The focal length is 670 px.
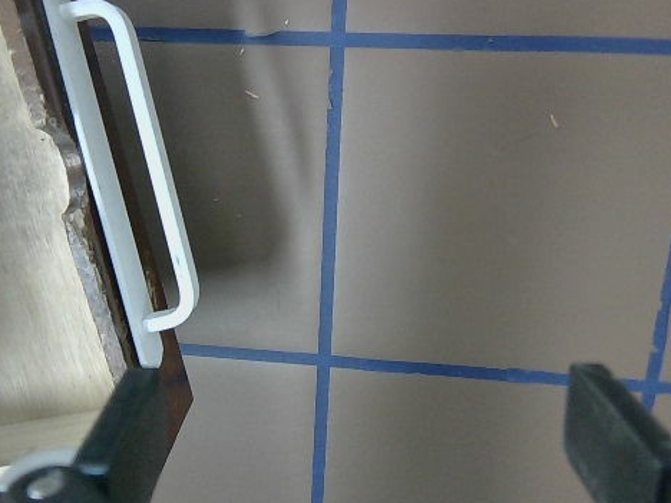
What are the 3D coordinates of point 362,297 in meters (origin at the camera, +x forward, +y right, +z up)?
(0.494, 0.019, -0.033)

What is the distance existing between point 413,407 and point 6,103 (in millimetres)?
350

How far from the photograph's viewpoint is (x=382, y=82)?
44.4cm

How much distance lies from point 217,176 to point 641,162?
0.29 meters

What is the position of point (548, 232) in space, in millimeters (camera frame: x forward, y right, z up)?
(465, 146, 13)

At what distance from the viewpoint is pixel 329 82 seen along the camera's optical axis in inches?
17.63

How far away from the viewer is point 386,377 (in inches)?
20.18

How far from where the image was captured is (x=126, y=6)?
0.45 meters

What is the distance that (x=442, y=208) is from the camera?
46.8cm

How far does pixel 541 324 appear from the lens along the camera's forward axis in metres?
0.49

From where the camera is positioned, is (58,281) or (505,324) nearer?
(58,281)

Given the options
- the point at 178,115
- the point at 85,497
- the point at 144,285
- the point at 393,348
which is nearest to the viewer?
the point at 85,497

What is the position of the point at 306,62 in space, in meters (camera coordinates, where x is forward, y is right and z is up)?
(0.445, -0.020, 0.127)

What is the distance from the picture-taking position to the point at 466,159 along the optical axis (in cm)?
45.5

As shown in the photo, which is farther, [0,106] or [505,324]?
[505,324]

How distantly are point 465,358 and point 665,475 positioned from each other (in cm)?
39.5

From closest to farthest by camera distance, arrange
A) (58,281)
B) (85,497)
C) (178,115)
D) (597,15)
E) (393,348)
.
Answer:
(85,497), (58,281), (597,15), (178,115), (393,348)

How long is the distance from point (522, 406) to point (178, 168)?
0.31 m

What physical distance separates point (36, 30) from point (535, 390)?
405mm

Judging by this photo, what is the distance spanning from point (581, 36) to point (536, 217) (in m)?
0.12

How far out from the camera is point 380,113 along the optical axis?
0.45 m

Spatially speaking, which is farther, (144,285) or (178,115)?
(178,115)

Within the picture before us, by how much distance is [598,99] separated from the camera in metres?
0.43
